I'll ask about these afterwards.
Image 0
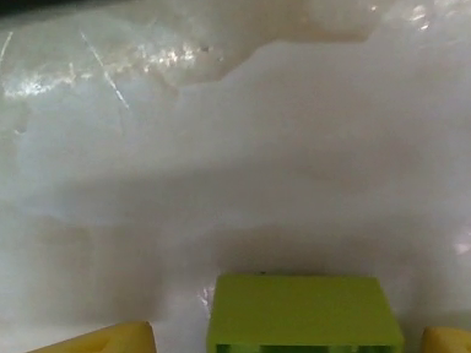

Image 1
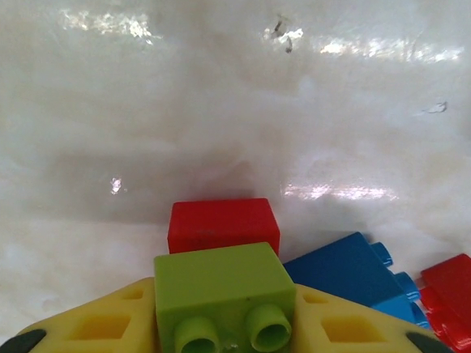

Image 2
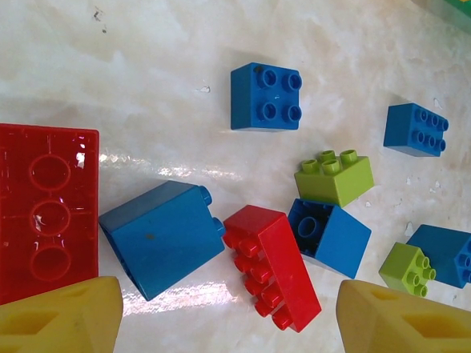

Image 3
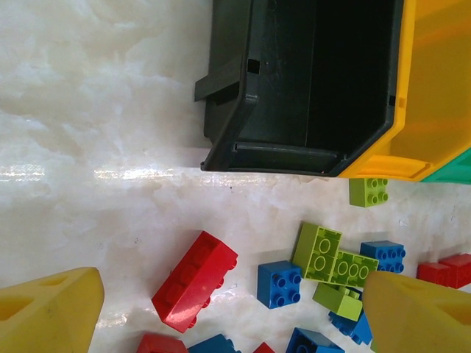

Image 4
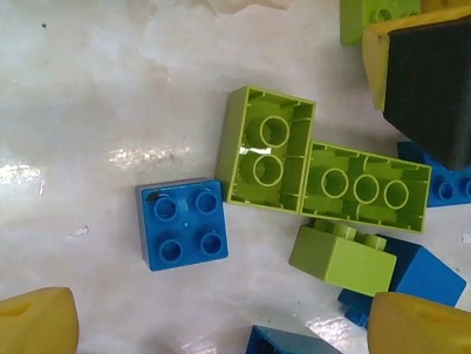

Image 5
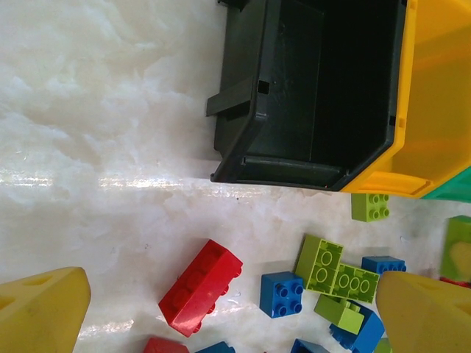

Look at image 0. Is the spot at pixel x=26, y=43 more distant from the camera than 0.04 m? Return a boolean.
true
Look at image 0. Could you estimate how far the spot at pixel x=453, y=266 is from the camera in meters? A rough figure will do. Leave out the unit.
0.10
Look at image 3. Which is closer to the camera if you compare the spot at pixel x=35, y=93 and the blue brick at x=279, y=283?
spot at pixel x=35, y=93
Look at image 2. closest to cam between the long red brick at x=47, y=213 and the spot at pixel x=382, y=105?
long red brick at x=47, y=213
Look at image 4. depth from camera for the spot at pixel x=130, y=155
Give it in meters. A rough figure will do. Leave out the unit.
0.19
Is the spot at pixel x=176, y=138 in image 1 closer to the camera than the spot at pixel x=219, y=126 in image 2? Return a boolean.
true
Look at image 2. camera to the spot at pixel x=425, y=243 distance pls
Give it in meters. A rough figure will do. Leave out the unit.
0.26
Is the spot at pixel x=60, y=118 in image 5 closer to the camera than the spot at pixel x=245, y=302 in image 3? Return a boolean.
true
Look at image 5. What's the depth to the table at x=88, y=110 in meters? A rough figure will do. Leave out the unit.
0.19
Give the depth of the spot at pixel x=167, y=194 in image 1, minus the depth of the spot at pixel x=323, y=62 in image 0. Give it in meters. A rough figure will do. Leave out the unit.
0.02
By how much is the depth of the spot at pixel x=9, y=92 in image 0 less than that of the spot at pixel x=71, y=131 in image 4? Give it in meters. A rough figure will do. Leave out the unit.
0.09
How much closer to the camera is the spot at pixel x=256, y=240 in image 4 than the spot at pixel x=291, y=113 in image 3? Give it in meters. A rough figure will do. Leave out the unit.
0.04
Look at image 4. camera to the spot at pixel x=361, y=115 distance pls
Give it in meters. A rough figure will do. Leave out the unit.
0.23
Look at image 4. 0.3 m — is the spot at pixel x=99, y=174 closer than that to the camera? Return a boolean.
true
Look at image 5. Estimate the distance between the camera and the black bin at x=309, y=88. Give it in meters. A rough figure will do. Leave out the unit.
0.27
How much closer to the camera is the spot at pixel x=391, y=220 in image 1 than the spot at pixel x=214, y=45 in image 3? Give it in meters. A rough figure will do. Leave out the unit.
0.09
